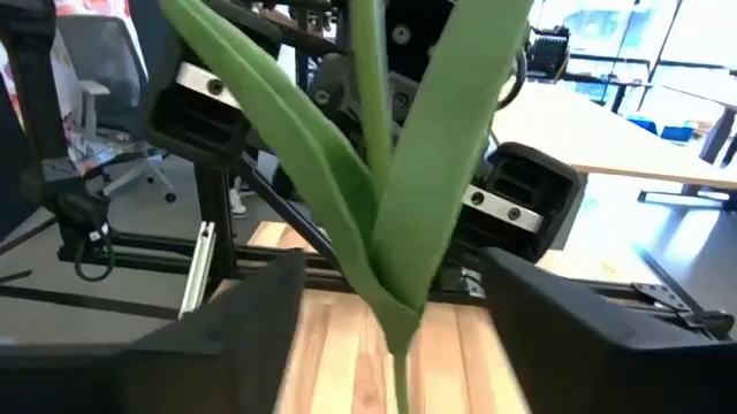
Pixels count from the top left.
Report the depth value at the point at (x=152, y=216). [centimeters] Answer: 232.6 centimeters
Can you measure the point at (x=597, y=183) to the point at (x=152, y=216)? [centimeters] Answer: 352.2 centimeters
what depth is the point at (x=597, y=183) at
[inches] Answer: 128.9 inches
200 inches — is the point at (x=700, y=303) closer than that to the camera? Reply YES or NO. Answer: YES
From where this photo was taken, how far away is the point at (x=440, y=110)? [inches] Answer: 3.3 inches
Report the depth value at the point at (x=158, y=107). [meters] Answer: 0.146 meters
